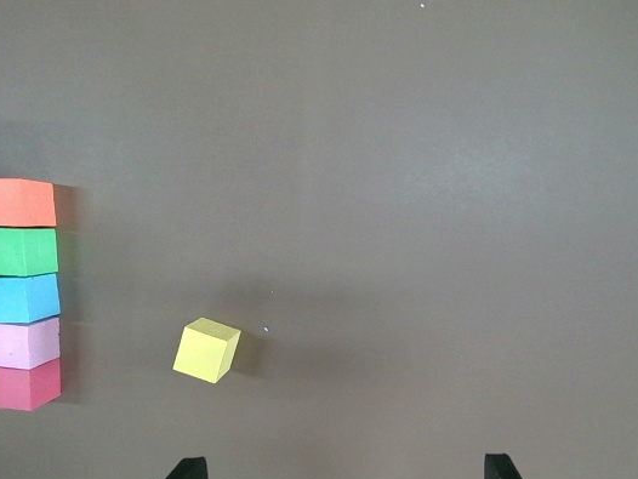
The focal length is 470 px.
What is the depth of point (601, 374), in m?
0.664
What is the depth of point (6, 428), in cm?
71.0
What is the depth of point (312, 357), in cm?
67.4
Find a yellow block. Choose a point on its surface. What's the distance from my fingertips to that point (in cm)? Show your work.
Where the fingertips would meet: pixel (346, 463), depth ~ 16.4 cm
Yellow block: pixel (206, 351), depth ~ 61.4 cm
Ahead = object depth - fingertip depth = 61.4 - 16.4 = 45.0 cm
Right of the fingertips ~ -21.3 cm
Down from the fingertips ~ 1.6 cm
Straight-line distance = sqrt(ahead**2 + right**2 + down**2) = sqrt(45.0**2 + (-21.3)**2 + 1.6**2) = 49.8 cm
